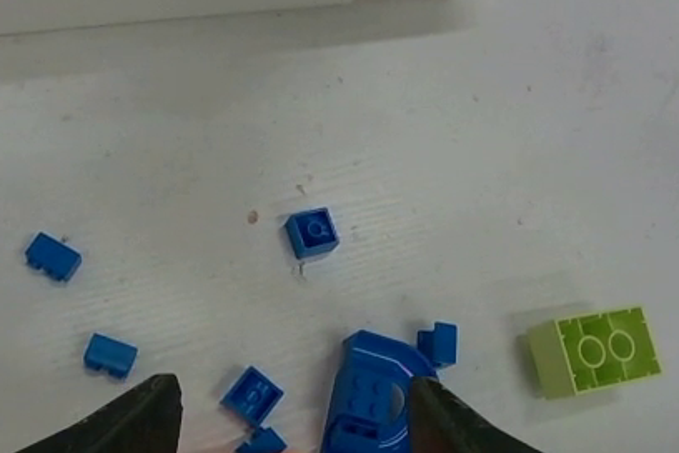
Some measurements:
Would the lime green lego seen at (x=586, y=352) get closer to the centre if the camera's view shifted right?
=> yes
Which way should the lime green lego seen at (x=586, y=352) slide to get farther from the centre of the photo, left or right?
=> right
